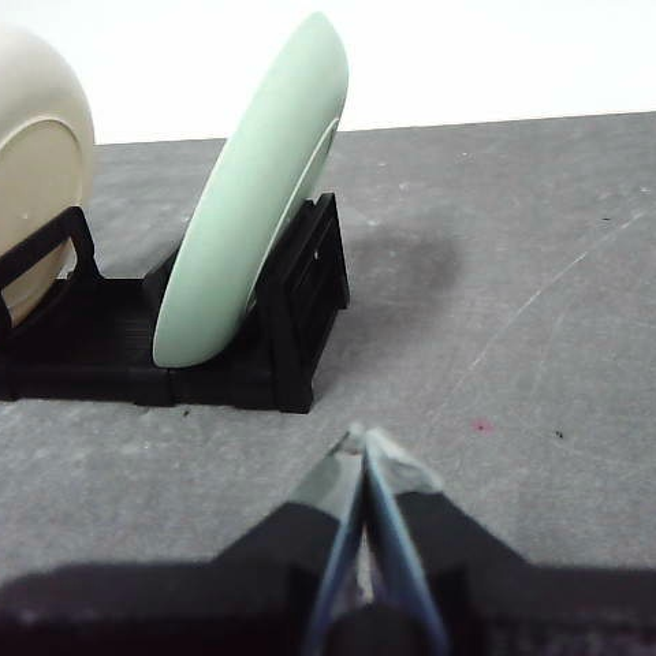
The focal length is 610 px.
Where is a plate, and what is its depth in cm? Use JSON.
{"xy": [268, 167], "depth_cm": 24.8}
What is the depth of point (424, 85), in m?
0.71
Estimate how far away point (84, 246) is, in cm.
42.4
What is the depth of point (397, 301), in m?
0.42
